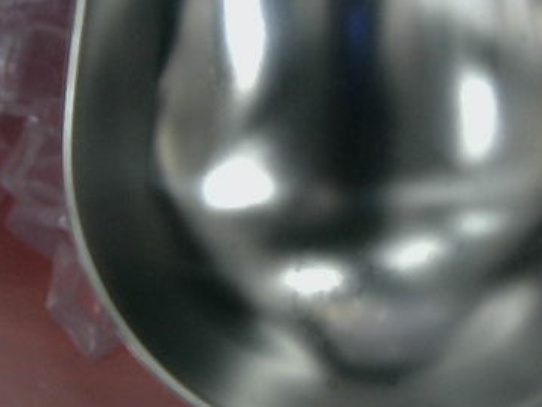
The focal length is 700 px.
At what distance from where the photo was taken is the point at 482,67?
5.11 inches

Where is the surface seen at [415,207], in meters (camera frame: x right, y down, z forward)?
(0.026, 0.001, 0.127)

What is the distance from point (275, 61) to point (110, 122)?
0.03 m

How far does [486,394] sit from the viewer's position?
116 millimetres

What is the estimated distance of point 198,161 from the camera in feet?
0.42

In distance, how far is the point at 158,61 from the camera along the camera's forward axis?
12.5cm

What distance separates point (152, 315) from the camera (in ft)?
0.39

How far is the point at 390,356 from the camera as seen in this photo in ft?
0.39

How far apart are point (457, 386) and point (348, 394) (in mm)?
18

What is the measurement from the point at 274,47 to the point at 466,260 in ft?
0.17

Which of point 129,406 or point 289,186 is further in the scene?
point 129,406

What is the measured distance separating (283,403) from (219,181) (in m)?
0.04

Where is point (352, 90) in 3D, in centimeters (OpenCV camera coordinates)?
(1.5, -2.1, 12.9)

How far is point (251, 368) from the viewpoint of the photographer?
0.12m

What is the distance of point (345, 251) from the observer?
0.13 metres

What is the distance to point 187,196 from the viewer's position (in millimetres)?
126

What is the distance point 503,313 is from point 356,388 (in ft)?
0.10

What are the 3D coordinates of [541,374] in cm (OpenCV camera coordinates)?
(4.5, 2.8, 11.7)

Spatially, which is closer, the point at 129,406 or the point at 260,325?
the point at 260,325

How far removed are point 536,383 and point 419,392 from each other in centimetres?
2.0
